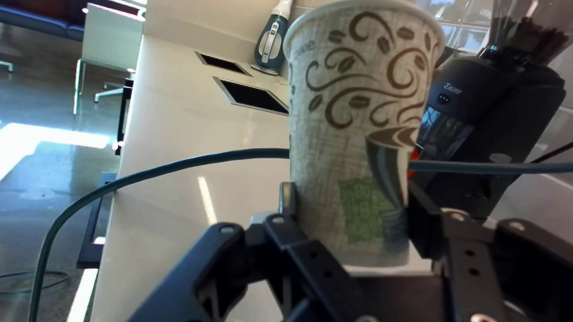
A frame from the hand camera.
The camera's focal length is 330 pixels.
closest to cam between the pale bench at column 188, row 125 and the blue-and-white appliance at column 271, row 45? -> The pale bench.
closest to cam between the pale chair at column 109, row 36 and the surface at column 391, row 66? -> The surface at column 391, row 66.
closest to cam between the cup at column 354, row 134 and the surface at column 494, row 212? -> The cup at column 354, row 134.
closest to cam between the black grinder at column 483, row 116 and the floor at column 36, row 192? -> The black grinder.
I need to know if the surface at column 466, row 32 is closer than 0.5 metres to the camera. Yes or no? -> No.
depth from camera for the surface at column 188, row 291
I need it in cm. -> ~8.8 centimetres.
